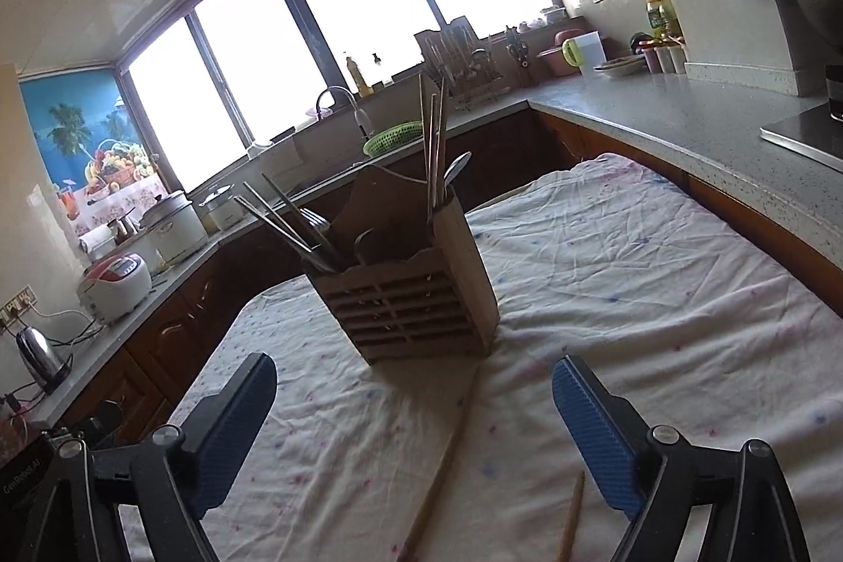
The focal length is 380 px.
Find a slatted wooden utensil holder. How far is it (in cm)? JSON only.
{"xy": [429, 302], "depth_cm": 31.4}
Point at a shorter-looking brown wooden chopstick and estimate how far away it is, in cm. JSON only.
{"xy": [566, 545], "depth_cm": 14.8}
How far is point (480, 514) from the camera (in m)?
0.190
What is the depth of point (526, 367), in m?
0.287
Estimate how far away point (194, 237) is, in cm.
154.8
